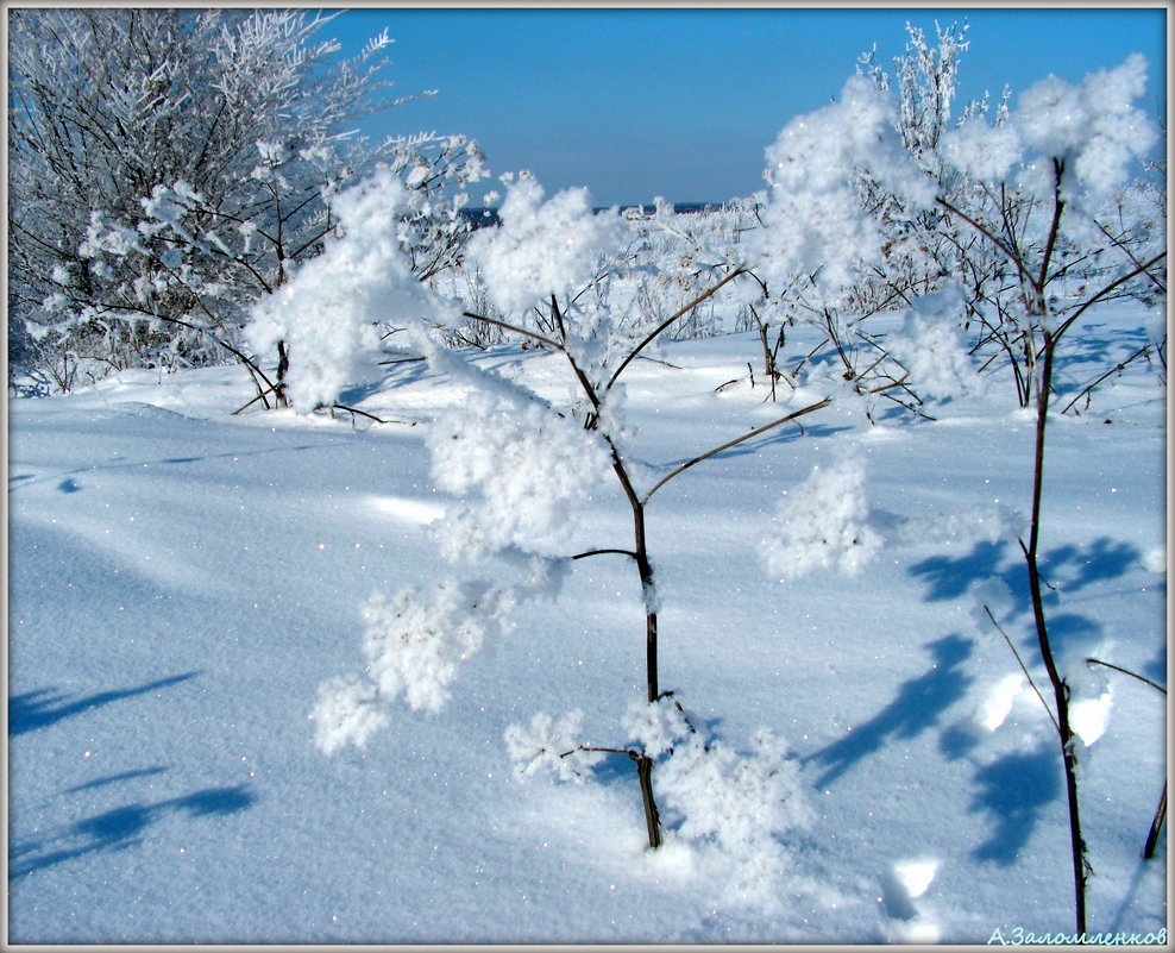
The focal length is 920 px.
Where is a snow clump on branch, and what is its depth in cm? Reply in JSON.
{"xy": [830, 190], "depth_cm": 78.4}
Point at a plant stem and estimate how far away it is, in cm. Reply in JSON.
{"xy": [1044, 645], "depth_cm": 85.2}
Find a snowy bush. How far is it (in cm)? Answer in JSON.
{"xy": [194, 176], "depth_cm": 426.0}
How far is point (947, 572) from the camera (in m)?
1.47
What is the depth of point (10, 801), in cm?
103.4
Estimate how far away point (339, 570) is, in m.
1.54
